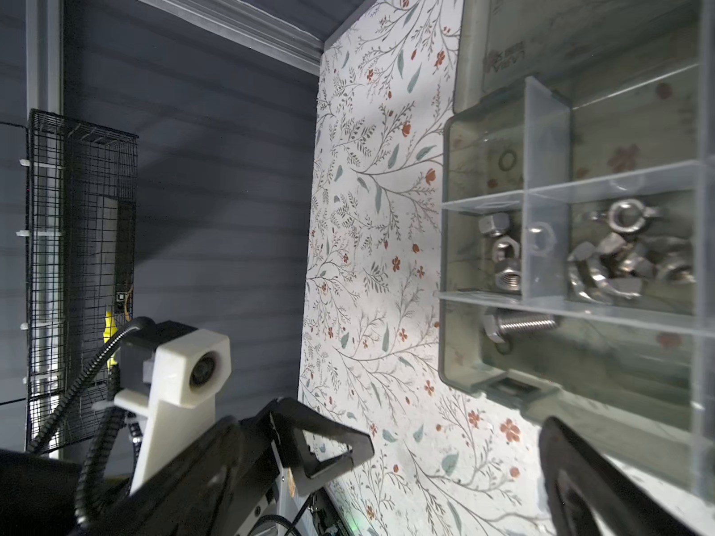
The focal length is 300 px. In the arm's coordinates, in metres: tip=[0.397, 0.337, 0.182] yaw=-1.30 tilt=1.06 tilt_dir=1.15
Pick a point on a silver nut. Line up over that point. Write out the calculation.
Silver nut: pixel (493, 224)
Spot straight below the gripper: (597, 364)
Offset right in the image ≈ -0.053 m
Offset up in the image ≈ 0.094 m
Image right, in the arm's axes = (cos(yaw), sin(yaw)) = (cos(-1.30), sin(-1.30)) = (0.267, -0.964)
Image up, in the arm's axes = (-sin(yaw), cos(yaw)) = (0.964, 0.267)
Move = offset right × image right + offset up × image up = -0.053 × (0.267, -0.964) + 0.094 × (0.964, 0.267) = (0.076, 0.076) m
Target = tip + move = (0.397, 0.337) + (0.076, 0.076) = (0.473, 0.413) m
Length of the move = √(0.076² + 0.076²) = 0.107 m
Lined up before the move (within 0.02 m)? 0.107 ≥ 0.02, so no
